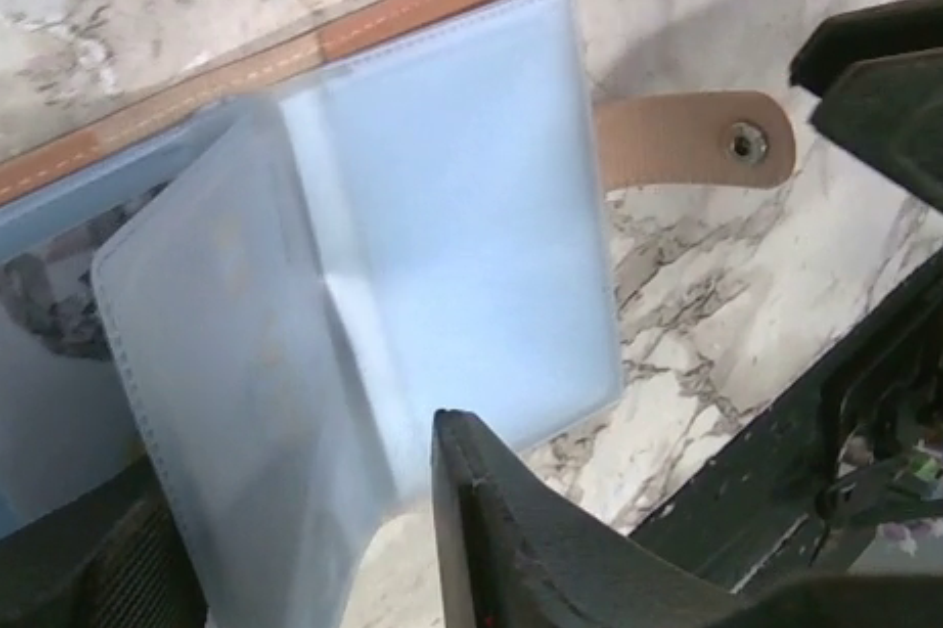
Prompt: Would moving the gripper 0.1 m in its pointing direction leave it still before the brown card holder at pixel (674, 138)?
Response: no

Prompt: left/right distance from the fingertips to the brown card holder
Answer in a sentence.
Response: For the fingers to line up with the brown card holder, the hand should shift 0.075 m right.

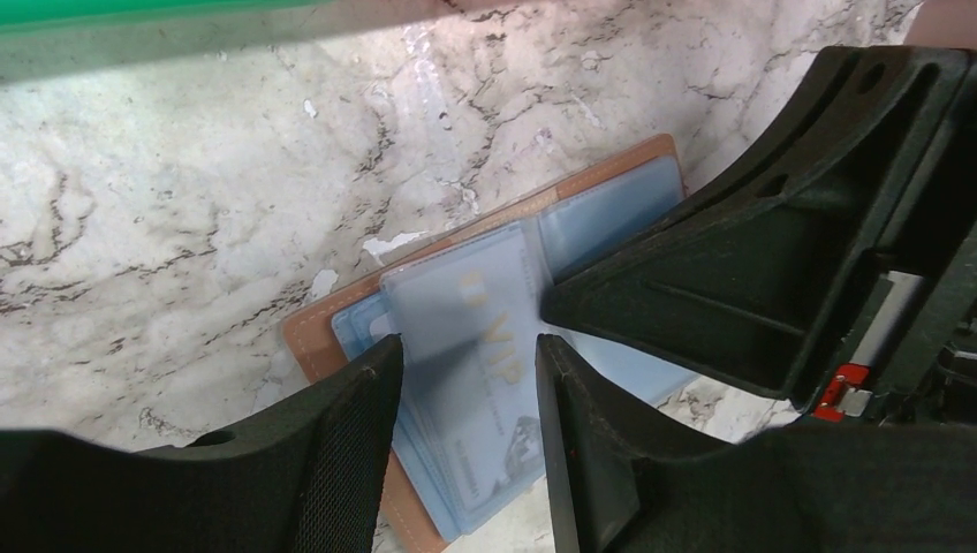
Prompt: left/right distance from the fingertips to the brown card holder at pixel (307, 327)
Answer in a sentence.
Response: For the fingers to line up with the brown card holder, the hand should shift 0.048 m left.

